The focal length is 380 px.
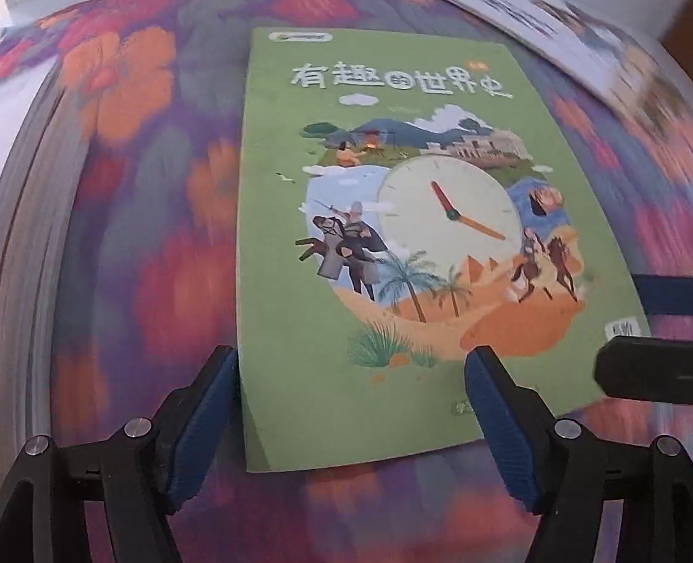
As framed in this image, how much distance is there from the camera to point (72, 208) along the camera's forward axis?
0.436 ft

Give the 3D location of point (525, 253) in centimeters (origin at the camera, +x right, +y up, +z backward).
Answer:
(7.2, 1.0, -14.2)

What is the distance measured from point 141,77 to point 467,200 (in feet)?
0.610

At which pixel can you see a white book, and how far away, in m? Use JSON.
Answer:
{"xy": [541, 20], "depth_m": 0.245}

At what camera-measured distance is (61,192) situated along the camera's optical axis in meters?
0.125

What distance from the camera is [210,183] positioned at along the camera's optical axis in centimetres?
14.6

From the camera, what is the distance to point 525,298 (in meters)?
0.134

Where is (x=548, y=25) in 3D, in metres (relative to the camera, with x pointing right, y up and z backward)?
(0.179, 0.222, -0.243)

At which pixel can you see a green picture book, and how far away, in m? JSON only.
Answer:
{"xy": [418, 212], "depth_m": 0.144}

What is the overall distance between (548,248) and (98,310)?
0.179 m

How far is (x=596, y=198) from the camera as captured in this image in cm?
17.1

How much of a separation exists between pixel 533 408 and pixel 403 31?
0.239 meters

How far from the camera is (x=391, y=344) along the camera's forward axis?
4.86 inches

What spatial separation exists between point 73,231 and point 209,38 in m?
0.144

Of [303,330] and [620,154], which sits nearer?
[303,330]

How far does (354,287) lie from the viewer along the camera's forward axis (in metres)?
0.130

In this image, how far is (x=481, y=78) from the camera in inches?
7.42

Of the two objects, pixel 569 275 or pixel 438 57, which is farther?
pixel 438 57

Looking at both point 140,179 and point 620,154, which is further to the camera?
point 620,154

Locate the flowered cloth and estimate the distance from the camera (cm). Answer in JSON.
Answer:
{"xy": [158, 274], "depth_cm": 12.7}
